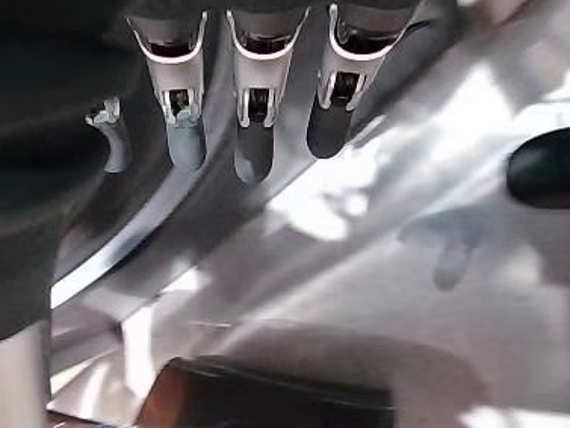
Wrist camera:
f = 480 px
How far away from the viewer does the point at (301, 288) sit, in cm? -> It's roughly 59.7 centimetres from the lens.
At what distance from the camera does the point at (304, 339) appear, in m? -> Approximately 0.593 metres.
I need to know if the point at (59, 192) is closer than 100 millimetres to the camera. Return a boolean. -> true
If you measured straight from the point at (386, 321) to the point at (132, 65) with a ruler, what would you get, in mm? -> 536 millimetres
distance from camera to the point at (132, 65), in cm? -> The point at (132, 65) sits about 6.9 centimetres away.
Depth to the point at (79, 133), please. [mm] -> 64 millimetres.
